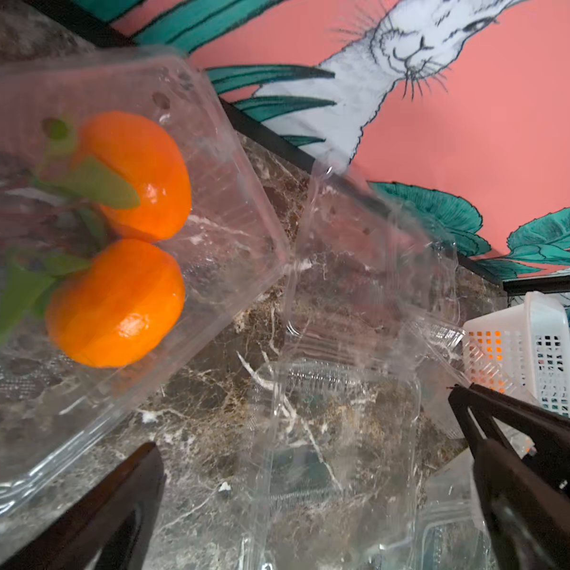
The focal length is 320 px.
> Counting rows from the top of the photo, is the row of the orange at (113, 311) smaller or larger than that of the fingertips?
Smaller
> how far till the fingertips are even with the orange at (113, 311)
58 mm
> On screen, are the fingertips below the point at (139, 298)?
Yes
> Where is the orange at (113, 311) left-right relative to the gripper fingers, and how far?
90 mm to the left
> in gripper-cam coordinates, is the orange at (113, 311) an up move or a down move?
Up
